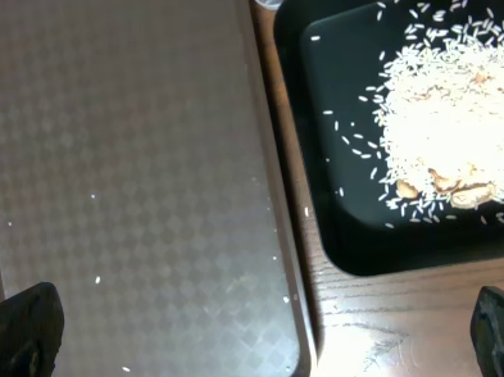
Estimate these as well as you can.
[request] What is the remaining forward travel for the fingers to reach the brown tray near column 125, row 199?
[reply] The brown tray near column 125, row 199: 23.2 centimeters.
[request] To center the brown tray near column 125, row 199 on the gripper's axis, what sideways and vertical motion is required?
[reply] Shift 11.5 centimeters left and 9.5 centimeters down.
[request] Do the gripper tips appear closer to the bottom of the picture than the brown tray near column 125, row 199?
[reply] Yes.
